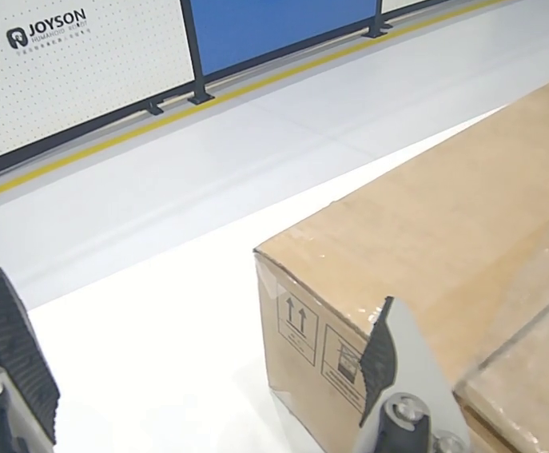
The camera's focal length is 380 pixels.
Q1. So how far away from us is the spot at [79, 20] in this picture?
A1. 75.2 in or so.

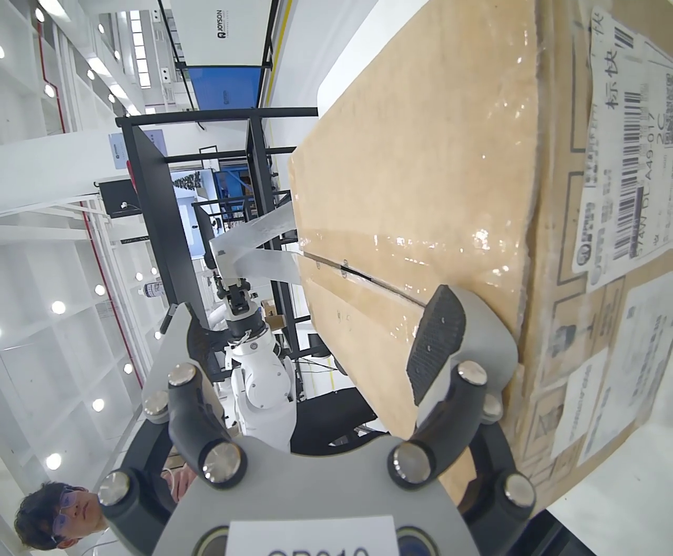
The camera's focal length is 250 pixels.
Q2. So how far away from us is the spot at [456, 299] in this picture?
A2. 3.4 in or so.

